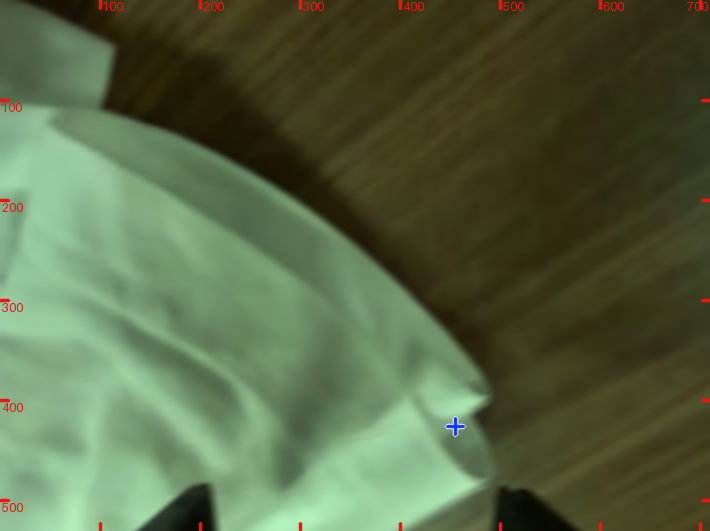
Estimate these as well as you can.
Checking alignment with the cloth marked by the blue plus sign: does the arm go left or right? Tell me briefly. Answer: Right, that's it.
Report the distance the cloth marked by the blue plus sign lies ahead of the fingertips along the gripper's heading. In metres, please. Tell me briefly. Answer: 0.034 m or so.
